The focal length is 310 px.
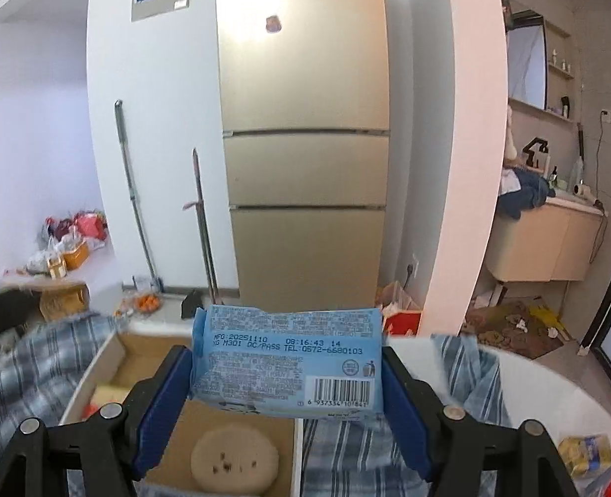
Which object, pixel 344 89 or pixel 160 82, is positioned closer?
pixel 344 89

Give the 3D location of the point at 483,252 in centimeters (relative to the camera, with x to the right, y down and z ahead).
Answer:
(73.9, 0.6, 111.2)

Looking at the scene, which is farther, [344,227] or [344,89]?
[344,227]

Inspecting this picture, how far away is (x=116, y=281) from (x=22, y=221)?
1.26 m

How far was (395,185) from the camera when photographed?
1.46 meters

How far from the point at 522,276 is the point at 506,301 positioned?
2.048ft

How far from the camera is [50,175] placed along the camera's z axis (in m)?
2.10

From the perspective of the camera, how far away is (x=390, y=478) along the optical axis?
0.21 metres

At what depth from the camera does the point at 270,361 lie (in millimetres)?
100

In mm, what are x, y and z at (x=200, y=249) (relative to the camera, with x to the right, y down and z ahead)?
(-578, 1, 1610)

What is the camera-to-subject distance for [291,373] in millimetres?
97

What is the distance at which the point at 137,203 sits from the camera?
149.0 centimetres

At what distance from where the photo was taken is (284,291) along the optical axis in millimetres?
1117

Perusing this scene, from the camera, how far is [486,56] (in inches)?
30.78

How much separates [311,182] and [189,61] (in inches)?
36.27

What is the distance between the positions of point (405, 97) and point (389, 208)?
1.855 ft

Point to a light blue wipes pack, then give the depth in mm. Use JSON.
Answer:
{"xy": [288, 361], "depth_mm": 100}

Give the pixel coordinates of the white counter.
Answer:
[543, 395]

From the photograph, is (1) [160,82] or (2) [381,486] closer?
(2) [381,486]
